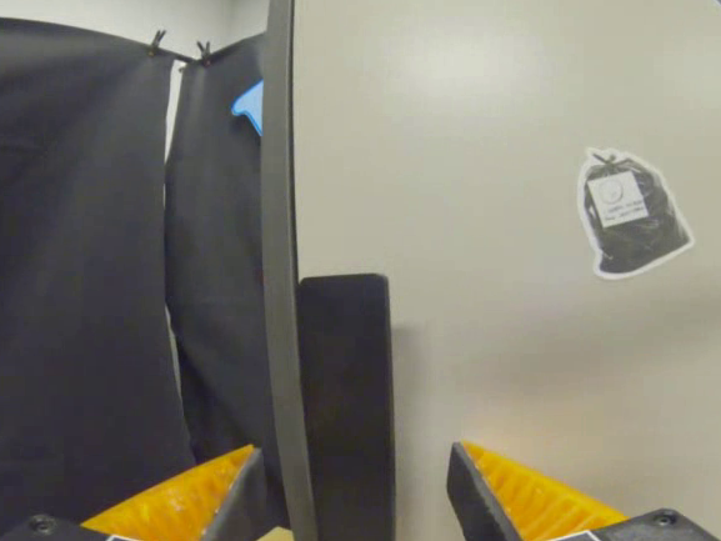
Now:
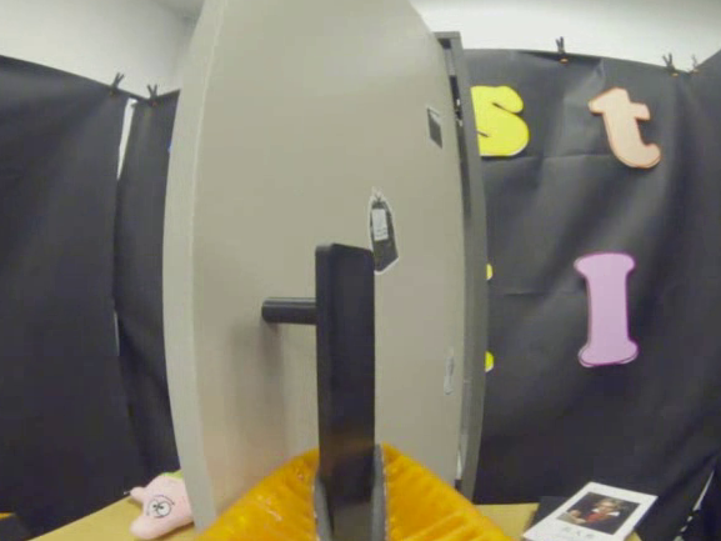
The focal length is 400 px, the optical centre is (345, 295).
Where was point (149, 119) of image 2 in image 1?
[202, 83]
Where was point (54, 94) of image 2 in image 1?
[75, 62]
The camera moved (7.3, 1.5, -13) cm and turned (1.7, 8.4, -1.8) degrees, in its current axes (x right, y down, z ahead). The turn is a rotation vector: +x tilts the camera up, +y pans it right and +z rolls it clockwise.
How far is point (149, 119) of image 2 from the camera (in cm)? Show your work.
Same point in image 1: (202, 83)
Lens distortion: too large to triangulate
Estimated depth ≈ 61.8 cm
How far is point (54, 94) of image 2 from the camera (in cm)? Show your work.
Same point in image 1: (75, 62)
Lens distortion: too large to triangulate
Estimated depth ≈ 43.6 cm
